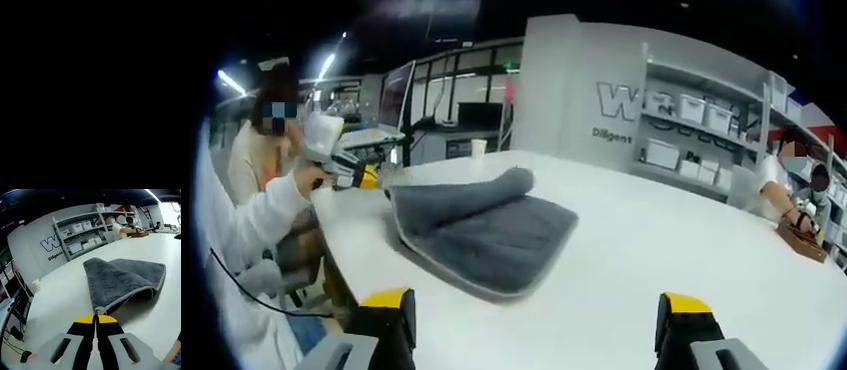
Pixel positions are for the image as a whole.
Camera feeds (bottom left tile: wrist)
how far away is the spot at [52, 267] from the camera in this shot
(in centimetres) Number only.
248
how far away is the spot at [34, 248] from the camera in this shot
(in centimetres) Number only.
198
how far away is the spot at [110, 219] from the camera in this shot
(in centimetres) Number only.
234
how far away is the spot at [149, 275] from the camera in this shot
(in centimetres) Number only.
21
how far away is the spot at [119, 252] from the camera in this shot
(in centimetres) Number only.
59
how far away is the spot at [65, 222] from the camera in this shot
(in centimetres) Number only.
196
